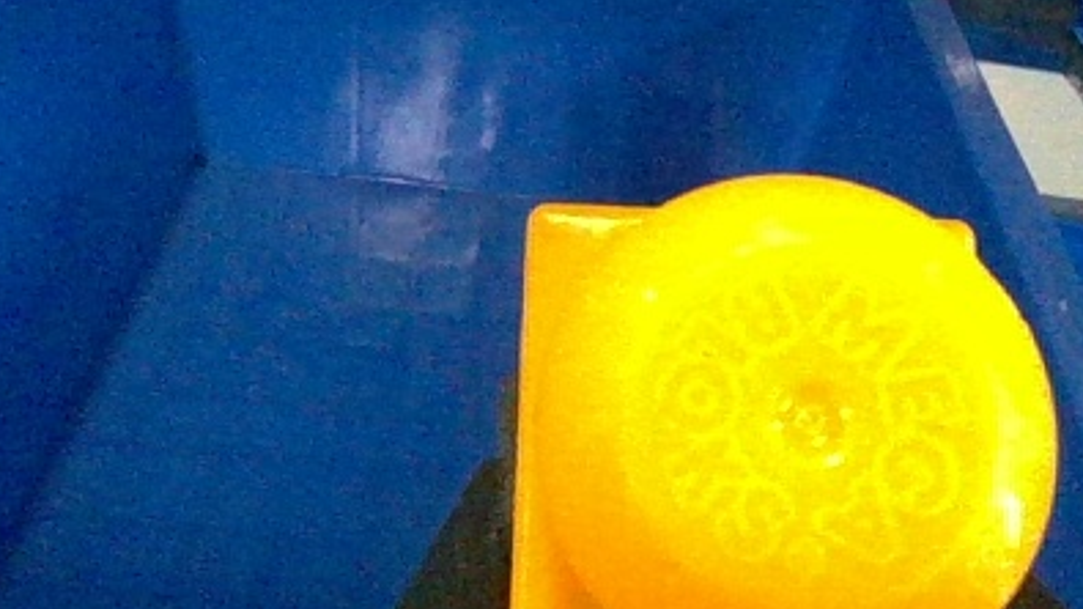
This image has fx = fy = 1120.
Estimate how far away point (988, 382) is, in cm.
6.5
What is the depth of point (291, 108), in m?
0.56
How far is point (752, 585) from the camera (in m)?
0.06
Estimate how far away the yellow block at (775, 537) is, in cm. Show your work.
True span ≈ 3.2 cm
Edge pixels: (516, 525), (1036, 550)
Span in pixels = √((1036 - 516)² + (550 - 525)²) = 521 px
Distance from the camera = focal length × true span / span in pixels = 1120 × 3.2 / 521 = 6.9 cm
